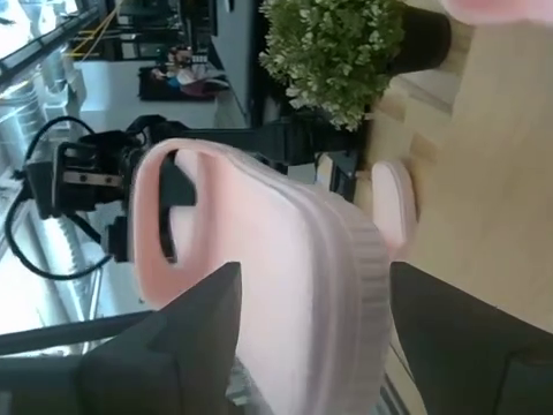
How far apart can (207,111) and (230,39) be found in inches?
202.24

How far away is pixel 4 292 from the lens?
4.119 meters

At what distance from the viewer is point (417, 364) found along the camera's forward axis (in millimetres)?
88

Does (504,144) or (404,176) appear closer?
(504,144)

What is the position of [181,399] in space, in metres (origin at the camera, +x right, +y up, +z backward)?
(-0.015, -0.031, -0.060)

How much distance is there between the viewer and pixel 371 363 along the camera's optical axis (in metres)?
0.118

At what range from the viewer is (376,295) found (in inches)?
4.55

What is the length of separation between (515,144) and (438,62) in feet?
0.981

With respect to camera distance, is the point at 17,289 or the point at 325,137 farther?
the point at 17,289

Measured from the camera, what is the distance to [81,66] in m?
5.158

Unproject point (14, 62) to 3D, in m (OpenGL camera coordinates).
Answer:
(-2.396, 1.323, -3.456)

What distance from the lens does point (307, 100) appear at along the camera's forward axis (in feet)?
1.393

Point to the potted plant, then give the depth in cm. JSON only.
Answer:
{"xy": [335, 46], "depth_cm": 37.4}

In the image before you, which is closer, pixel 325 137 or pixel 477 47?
pixel 477 47

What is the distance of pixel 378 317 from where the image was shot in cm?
11.6

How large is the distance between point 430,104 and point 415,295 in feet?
1.541

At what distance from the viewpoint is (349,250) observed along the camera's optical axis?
0.119 metres

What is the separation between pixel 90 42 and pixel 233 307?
5789 mm
